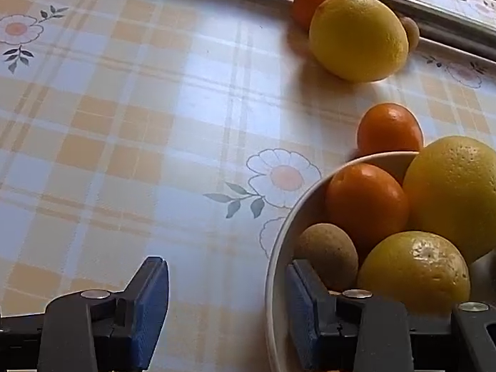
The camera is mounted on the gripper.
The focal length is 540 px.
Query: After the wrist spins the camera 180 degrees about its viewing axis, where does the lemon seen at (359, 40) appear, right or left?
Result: left
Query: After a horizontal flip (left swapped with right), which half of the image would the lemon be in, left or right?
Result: left
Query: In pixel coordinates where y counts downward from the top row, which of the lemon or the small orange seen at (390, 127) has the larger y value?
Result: the small orange
